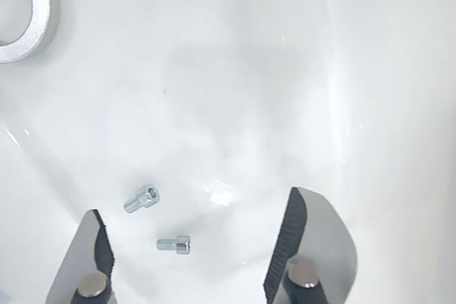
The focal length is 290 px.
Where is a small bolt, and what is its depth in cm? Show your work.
Location: (180, 243)
Edge pixels: (156, 244), (189, 244)
Span in pixels = 189 - 156 = 33 px
Actual span ≈ 2.3 cm
Distance = focal length × actual span / span in pixels = 290 × 2.3 / 33 = 20.2 cm
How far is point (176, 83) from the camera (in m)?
0.15
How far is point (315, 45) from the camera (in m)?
0.14
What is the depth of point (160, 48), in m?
0.14
